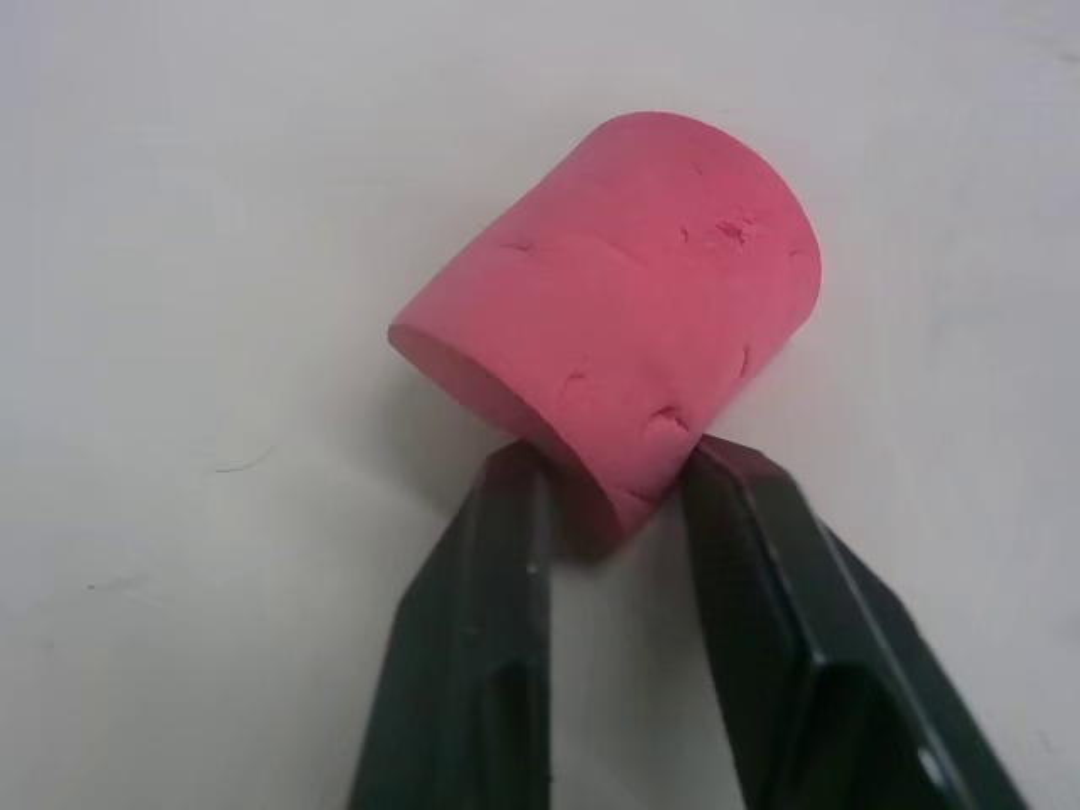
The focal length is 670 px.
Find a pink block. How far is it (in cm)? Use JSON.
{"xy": [598, 324], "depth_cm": 8.2}
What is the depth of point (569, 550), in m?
0.094
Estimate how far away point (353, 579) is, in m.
0.094
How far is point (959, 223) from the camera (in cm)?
11.7
